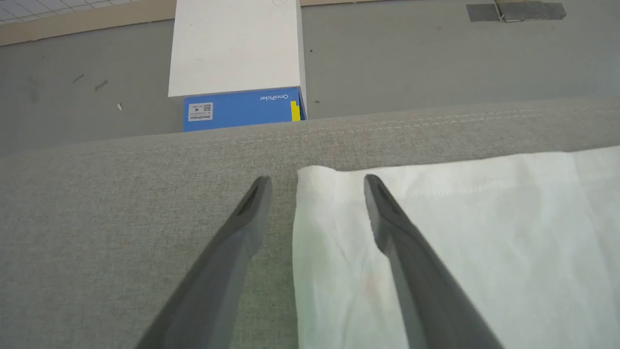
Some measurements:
depth of pixel x=57, y=331
[mm] Answer in a sentence.
Answer: From the lens, pixel x=57, y=331 is about 129 mm away.
Estimate the distance from the camera to pixel x=327, y=204. [mm] Answer in a sentence.
Answer: From the viewpoint of this photo, pixel x=327, y=204 is 133 mm away.
In three-dimensional space, how far apart are pixel x=364, y=38 and pixel x=327, y=204, in mm? Answer in a sentence.
Answer: The straight-line distance between pixel x=364, y=38 and pixel x=327, y=204 is 559 mm.
As seen in the photo, which lies farther from the camera: pixel x=291, y=17 or pixel x=448, y=80? Answer in a sentence.
Answer: Seen from the camera, of pixel x=291, y=17 and pixel x=448, y=80 the further one is pixel x=448, y=80.
If I'm looking through this camera, how far away is pixel x=469, y=215, in mm? Answer in a sentence.
Answer: The picture puts pixel x=469, y=215 at a depth of 128 mm.
Estimate the extra distance from the camera to pixel x=364, y=38 compared with pixel x=295, y=309. [mm] Answer in a sentence.
Answer: Relative to the camera, pixel x=364, y=38 is deeper than pixel x=295, y=309 by 446 mm.
